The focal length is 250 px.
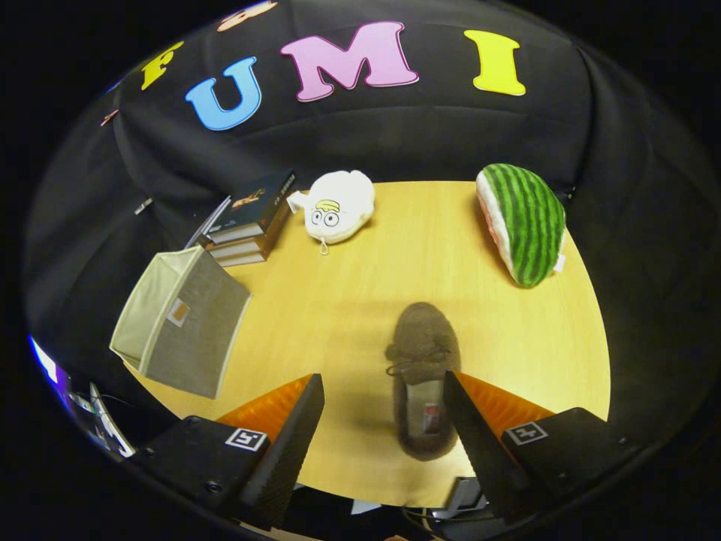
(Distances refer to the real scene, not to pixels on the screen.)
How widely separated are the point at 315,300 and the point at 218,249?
0.303 metres

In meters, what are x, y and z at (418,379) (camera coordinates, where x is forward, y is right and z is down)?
(0.246, 0.063, 0.140)

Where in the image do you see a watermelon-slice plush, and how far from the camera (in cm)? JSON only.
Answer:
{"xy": [523, 221], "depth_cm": 31.6}

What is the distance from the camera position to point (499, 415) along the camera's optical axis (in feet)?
0.252

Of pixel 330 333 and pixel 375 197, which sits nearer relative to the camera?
pixel 330 333

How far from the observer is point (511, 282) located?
0.352 metres

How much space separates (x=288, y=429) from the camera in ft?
0.259

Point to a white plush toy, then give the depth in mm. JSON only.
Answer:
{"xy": [340, 204], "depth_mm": 484}

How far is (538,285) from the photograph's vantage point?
331 mm

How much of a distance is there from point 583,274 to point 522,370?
242 millimetres

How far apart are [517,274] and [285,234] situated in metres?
0.543

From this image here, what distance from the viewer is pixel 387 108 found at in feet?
1.851

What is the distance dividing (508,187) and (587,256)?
22.13 inches

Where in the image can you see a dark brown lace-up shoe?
(423, 375)

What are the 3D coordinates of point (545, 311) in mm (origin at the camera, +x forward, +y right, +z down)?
(298, 284, 70)

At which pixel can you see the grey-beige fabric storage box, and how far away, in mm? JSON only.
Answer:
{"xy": [186, 323], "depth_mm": 325}

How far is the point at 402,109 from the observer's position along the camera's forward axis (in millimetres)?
559

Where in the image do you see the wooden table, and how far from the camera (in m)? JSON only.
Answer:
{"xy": [363, 300], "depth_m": 0.418}

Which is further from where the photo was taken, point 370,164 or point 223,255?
point 370,164

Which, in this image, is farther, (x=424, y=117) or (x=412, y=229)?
(x=424, y=117)

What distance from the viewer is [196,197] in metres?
0.912

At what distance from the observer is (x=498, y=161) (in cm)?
63.7
